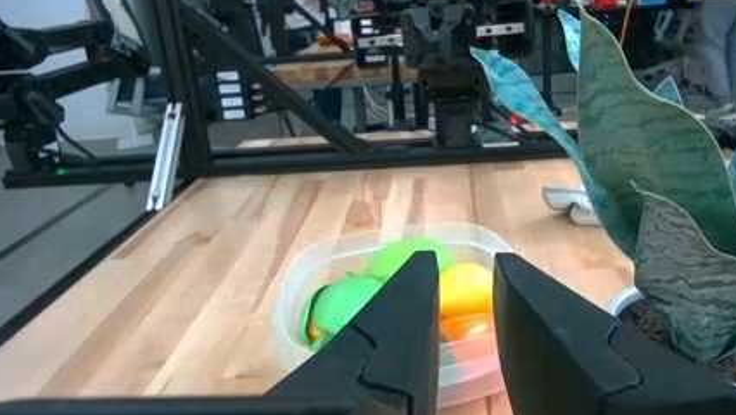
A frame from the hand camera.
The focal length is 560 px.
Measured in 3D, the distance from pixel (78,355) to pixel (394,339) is 399 mm.
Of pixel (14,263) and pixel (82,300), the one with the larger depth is pixel (14,263).
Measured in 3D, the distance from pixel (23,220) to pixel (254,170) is 247 mm.
